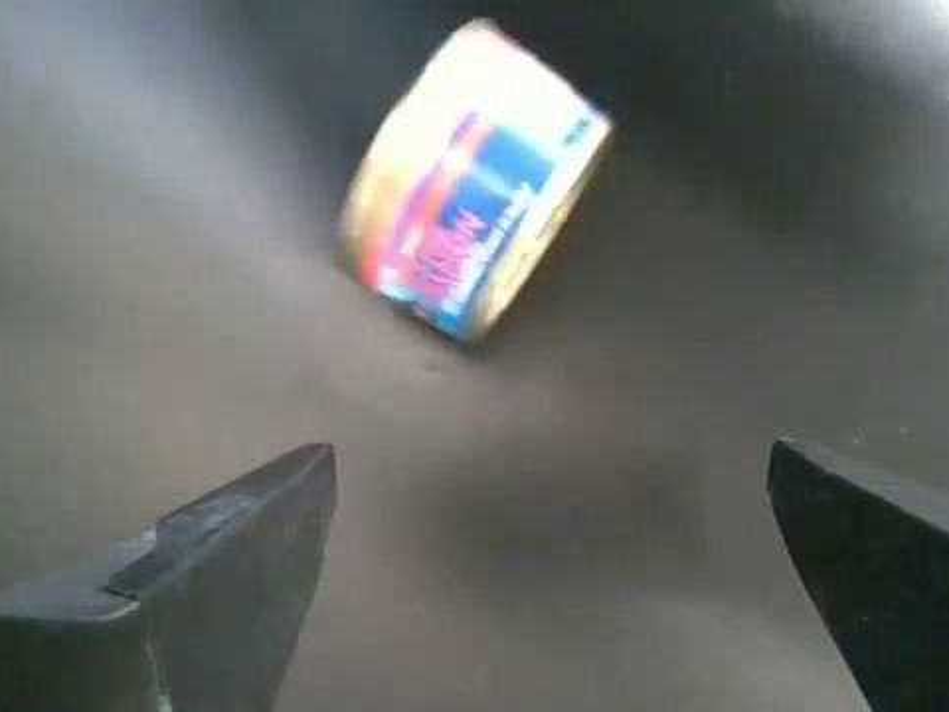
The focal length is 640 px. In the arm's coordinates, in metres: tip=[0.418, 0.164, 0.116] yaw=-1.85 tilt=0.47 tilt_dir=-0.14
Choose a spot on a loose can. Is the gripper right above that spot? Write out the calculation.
Loose can: at (473, 182)
Going straight down, the gripper lands at: (551, 443)
Offset right in the image: about -0.021 m
Offset up in the image: about 0.071 m
Image right, in the arm's axes = (cos(yaw), sin(yaw)) = (cos(-1.85), sin(-1.85)) = (-0.276, -0.961)
Image up, in the arm's axes = (-sin(yaw), cos(yaw)) = (0.961, -0.276)
Move = offset right * image right + offset up * image up = -0.021 * (-0.276, -0.961) + 0.071 * (0.961, -0.276) = (0.074, 0.001) m
New position = tip + move = (0.418, 0.164) + (0.074, 0.001) = (0.492, 0.165) m
Length of the move = sqrt(0.074^2 + 0.001^2) = 0.074 m
Lined up (within 0.02 m)? 0.074 >= 0.02, so no
